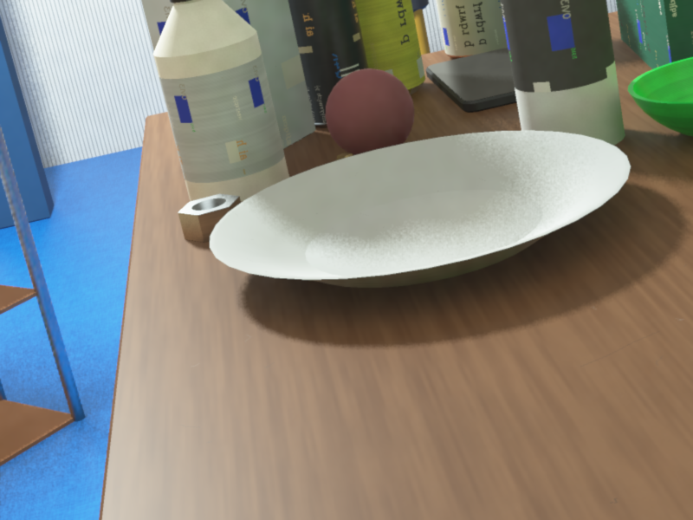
Input: Tell me the distance from the camera to the ball at column 369, row 111. Report lengths in millimeters. Roughly is fine. Digits only.
Output: 862
Input: Tell me the distance from the camera to the surface at column 321, row 68. Report lengths in millimeters. Roughly is fine. Digits only.
Output: 978
Input: Tell me the distance from the camera to the plate at column 420, row 208. Report lengths in millimeters. Roughly is fine. Digits only.
Output: 766
Input: Tell me the distance from the camera to the nut at column 205, row 216. Report lengths in millimeters. Roughly is fine. Digits only.
Output: 795
Input: Tell me the distance from the camera to the phone at column 476, row 81. Report lengths in millimeters. Roughly is fine. Digits only.
Output: 1006
Input: Tell me the distance from the camera to the surface at column 658, row 87. Report lengths in millimeters. Roughly is fine. Digits only.
Output: 837
Input: Give the depth of the surface at column 97, row 334 relative to the camera. Report lengths in millimeters. Roughly is fine. Digits only.
Output: 2529
Input: Is the surface at column 538, row 508 set back farther from the camera than the surface at column 609, row 3? Yes or no?
Output: no
